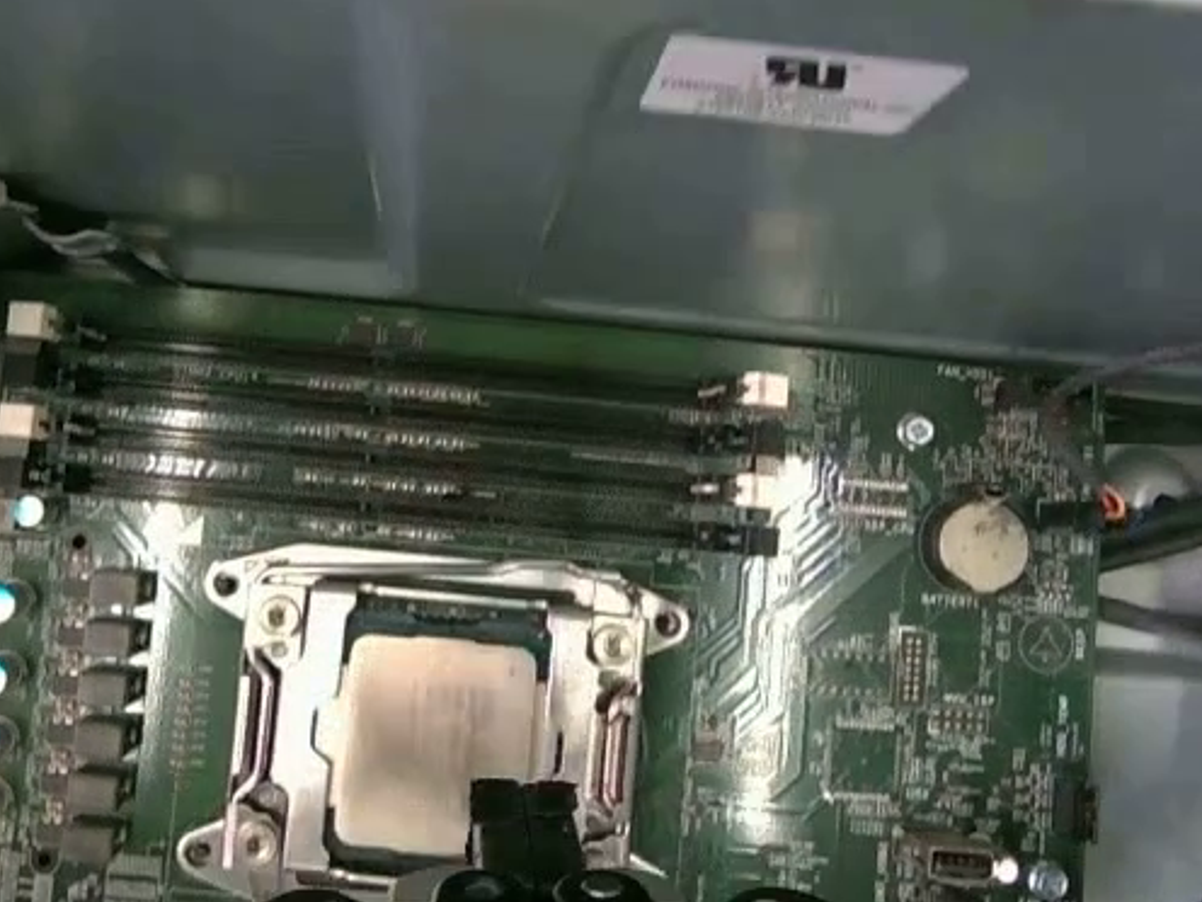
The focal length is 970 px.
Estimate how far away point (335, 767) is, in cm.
19.5
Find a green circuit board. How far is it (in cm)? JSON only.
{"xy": [849, 709], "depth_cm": 20.7}
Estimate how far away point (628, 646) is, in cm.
20.0
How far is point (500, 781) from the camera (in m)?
0.15
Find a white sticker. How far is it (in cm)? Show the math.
Location: (786, 86)
Edges: (654, 70), (936, 102)
Span in the image = √((936 − 654)² + (102 − 70)²) = 284 px
Real span ≈ 3.0 cm
Distance from the camera = focal length × real span ÷ span in the image = 970 × 3.0 ÷ 284 = 10.2 cm
